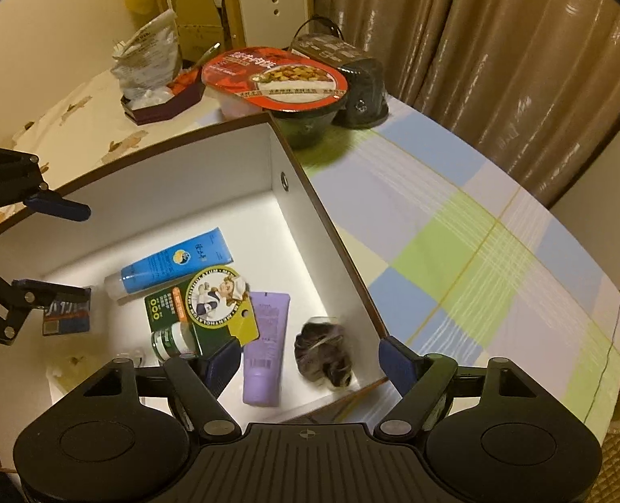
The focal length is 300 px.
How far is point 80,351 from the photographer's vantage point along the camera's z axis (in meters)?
0.229

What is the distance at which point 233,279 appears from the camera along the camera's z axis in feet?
0.935

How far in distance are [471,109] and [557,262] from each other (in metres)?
1.079

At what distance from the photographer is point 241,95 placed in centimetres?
30.8

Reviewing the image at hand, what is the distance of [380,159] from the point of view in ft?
1.271

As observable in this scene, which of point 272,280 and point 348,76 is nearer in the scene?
point 272,280

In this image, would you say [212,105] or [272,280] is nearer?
[272,280]

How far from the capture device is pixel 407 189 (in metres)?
0.366

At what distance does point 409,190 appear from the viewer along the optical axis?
365 millimetres

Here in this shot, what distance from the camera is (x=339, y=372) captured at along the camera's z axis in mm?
227

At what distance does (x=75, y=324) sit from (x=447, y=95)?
151.3cm

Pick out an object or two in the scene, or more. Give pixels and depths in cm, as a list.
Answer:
- checked tablecloth (448, 240): 33.5 cm

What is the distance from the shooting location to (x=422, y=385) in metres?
0.072

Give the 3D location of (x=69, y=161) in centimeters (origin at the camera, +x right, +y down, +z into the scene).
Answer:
(-81.2, -32.4, 75.5)

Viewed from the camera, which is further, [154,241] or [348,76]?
[348,76]

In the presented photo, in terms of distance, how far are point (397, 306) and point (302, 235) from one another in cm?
11.8

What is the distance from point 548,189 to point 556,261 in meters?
1.033

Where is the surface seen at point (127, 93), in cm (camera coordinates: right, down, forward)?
(-62.5, -56.0, 80.4)
